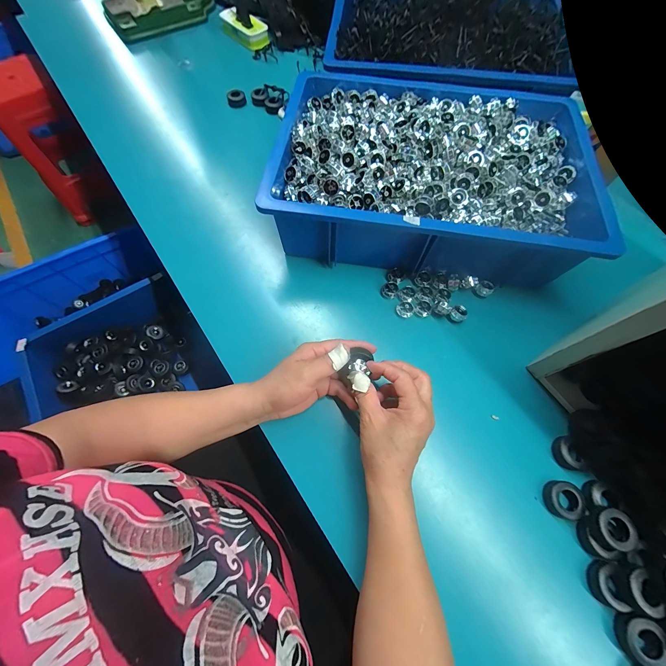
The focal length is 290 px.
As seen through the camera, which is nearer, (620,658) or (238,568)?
(238,568)

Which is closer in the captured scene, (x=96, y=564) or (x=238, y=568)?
(x=96, y=564)

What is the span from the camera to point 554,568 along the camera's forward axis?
1.014ft

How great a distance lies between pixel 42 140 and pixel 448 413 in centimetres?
262.1

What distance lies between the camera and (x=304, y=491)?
13.50 inches

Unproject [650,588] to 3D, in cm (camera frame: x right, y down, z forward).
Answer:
(31.3, 25.2, 28.2)

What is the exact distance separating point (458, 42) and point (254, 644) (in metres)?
0.867

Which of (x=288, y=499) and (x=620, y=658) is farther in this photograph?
(x=288, y=499)

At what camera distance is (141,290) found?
0.615 meters

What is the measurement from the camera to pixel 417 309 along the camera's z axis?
422mm

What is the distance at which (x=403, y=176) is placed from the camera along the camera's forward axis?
1.284 feet

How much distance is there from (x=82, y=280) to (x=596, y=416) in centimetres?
153.1

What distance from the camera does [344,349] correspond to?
0.318 meters

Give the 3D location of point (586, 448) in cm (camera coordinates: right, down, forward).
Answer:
(30.9, 14.1, 34.9)

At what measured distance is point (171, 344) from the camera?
66.7 centimetres

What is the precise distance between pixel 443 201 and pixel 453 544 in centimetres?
41.3

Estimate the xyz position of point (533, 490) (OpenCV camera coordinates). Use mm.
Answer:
(236, 185, 335)

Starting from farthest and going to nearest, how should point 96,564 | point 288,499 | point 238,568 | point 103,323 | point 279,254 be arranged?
point 103,323
point 288,499
point 279,254
point 238,568
point 96,564

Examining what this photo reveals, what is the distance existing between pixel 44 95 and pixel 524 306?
6.339 ft

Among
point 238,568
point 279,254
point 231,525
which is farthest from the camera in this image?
point 279,254

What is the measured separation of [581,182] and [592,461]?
1.304 ft

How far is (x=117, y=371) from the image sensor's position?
24.01 inches

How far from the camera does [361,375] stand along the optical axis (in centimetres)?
31.7
